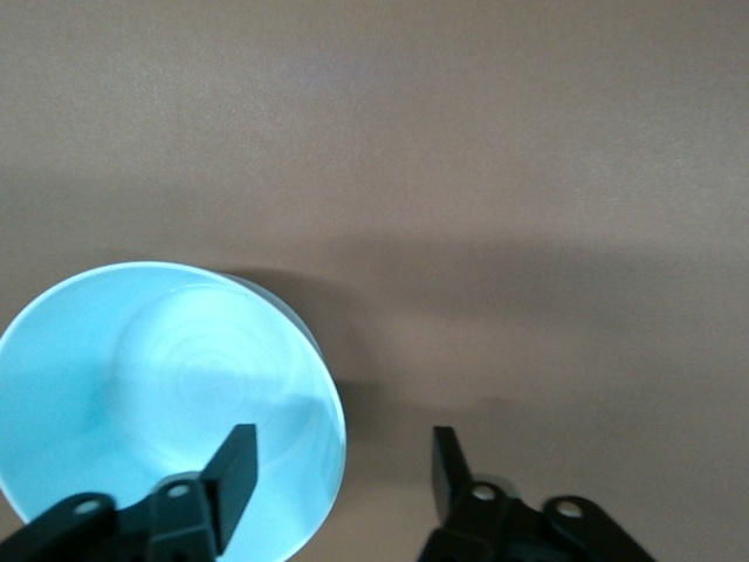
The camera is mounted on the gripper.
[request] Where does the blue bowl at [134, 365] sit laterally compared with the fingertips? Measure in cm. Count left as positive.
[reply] 9.0
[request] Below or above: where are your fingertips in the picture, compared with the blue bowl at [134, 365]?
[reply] below
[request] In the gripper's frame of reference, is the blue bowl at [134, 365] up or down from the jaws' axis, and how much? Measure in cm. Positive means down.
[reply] -2.3
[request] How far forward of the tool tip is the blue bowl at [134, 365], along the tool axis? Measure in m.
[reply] 0.026
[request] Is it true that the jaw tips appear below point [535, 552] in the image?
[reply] no
